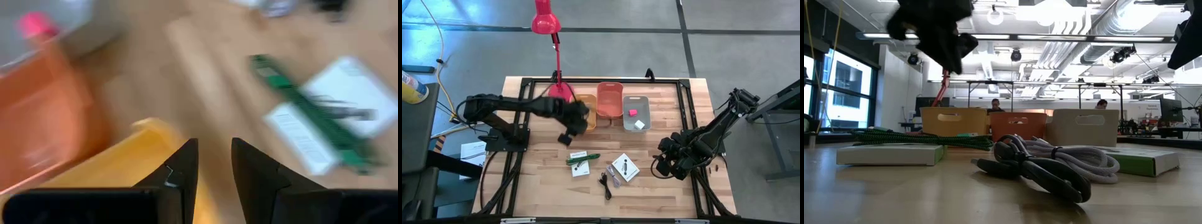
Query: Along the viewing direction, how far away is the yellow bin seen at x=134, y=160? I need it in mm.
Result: The camera sees the yellow bin seen at x=134, y=160 at a depth of 252 mm.
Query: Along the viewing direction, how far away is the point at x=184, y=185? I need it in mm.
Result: The camera sees the point at x=184, y=185 at a depth of 60 mm.
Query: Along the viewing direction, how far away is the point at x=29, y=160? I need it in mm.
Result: The camera sees the point at x=29, y=160 at a depth of 269 mm.
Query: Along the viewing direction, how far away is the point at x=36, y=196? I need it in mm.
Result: The camera sees the point at x=36, y=196 at a depth of 34 mm.
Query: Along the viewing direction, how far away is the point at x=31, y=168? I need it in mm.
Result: The camera sees the point at x=31, y=168 at a depth of 267 mm.
